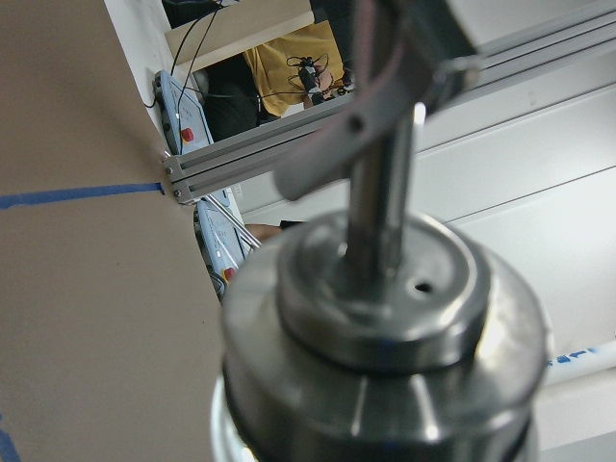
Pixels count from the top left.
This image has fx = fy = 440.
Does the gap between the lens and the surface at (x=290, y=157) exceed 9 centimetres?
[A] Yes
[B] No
A
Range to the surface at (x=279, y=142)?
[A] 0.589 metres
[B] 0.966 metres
A
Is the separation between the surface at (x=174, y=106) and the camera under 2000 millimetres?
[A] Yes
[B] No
A
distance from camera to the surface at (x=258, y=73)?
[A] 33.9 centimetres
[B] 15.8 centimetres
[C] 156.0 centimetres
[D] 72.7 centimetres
C
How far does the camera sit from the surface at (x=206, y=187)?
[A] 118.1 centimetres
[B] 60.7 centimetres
B
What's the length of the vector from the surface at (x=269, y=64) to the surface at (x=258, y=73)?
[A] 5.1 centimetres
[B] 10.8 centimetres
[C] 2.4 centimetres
A
